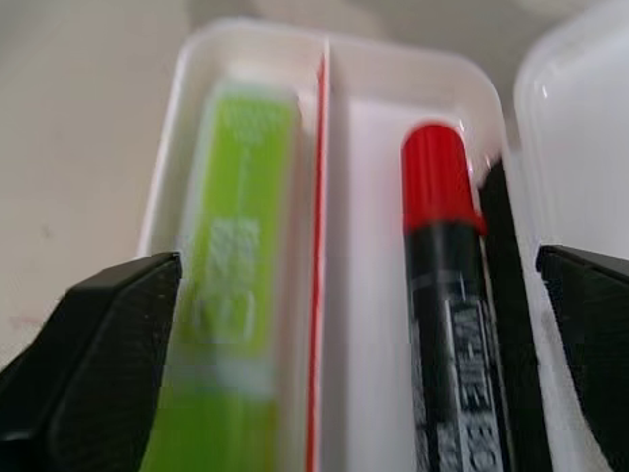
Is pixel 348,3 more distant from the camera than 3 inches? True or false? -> True.
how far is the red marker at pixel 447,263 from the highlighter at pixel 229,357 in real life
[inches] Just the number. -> 2
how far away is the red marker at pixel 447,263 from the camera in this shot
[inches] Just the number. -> 5
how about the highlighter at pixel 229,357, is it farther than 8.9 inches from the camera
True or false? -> False.
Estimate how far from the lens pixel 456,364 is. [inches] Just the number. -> 4
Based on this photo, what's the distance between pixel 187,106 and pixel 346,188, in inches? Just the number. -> 2
